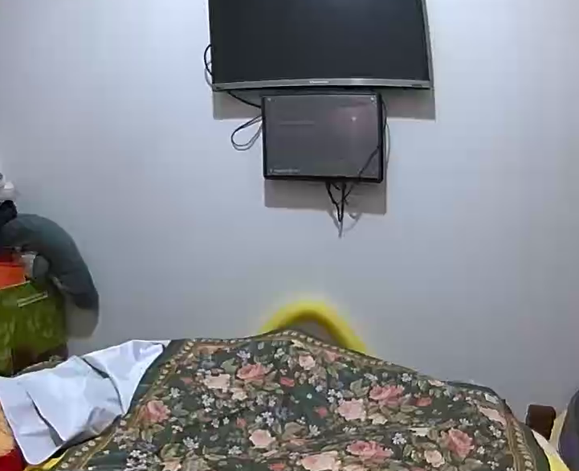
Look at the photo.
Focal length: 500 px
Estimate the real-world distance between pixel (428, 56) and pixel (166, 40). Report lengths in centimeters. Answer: About 95.8cm.
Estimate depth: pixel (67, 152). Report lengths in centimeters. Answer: About 189.0cm.
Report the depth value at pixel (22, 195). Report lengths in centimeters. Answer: About 194.2cm.
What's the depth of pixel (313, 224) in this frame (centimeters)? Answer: About 174.3cm.
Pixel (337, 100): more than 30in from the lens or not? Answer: Yes.
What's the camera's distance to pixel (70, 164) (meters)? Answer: About 1.892m.
